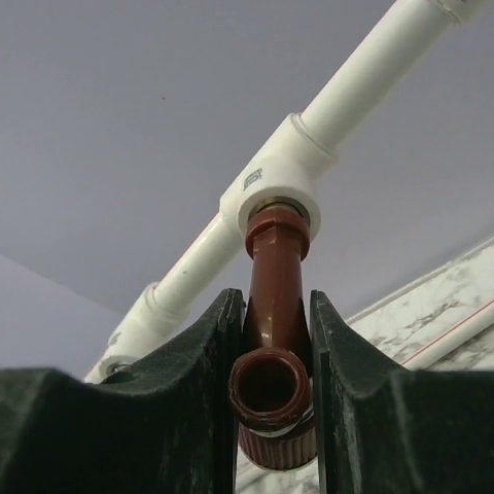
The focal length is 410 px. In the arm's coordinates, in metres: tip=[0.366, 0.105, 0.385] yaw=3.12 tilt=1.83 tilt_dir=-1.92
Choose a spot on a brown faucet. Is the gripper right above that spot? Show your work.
Brown faucet: pixel (271, 393)
Going straight down, the gripper lands at: (277, 302)
Offset right in the picture ≈ 0.000 m
Offset up in the picture ≈ -0.044 m
Picture right, in the arm's axes = (cos(yaw), sin(yaw)) = (cos(3.12), sin(3.12)) = (-1.000, 0.022)
Picture up, in the arm's axes = (-sin(yaw), cos(yaw)) = (-0.022, -1.000)
Move = offset right × picture right + offset up × picture up = 0.000 × (-1.000, 0.022) + (-0.044) × (-0.022, -1.000) = (0.001, 0.044) m
New position = tip + move = (0.366, 0.105) + (0.001, 0.044) = (0.367, 0.149) m
Distance to move = √(0.001² + 0.044²) = 0.044 m
Lined up (within 0.02 m)? 0.044 ≥ 0.02, so no
